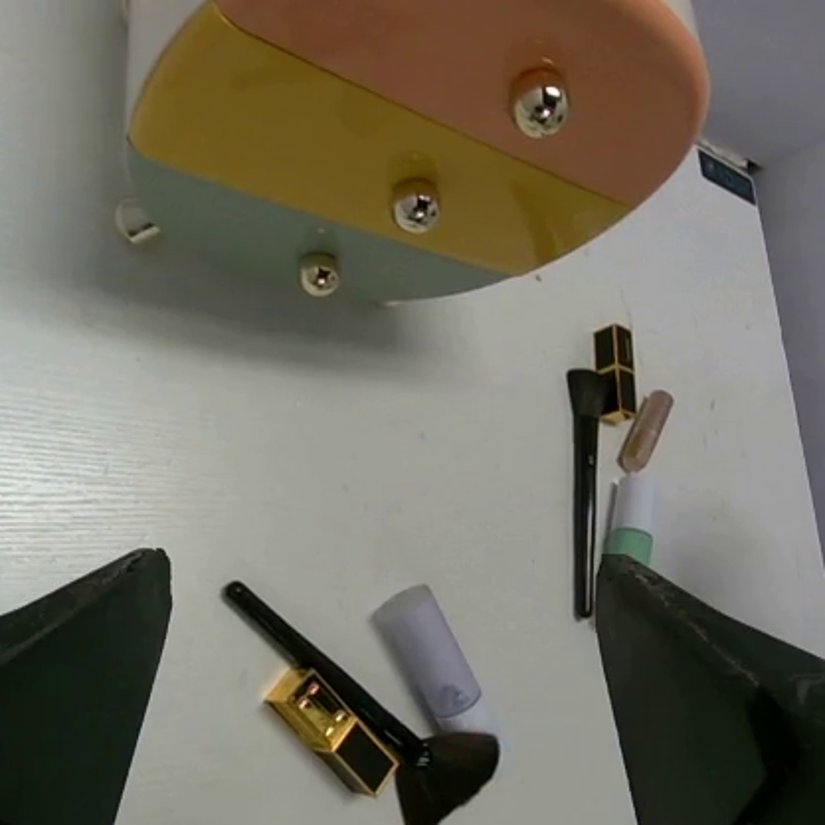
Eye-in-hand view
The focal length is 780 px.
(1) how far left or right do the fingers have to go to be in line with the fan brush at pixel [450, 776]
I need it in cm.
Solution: right 2.9
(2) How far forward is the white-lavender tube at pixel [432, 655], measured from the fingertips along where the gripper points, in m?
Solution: 0.118
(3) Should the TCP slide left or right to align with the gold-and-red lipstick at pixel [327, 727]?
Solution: left
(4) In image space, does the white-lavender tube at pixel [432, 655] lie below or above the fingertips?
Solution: below
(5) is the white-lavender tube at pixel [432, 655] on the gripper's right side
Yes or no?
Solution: yes
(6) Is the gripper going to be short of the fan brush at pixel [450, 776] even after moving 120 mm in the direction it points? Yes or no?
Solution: no
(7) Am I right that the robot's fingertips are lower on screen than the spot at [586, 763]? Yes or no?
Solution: no
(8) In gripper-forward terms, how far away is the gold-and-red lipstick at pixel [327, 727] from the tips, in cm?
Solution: 7.0
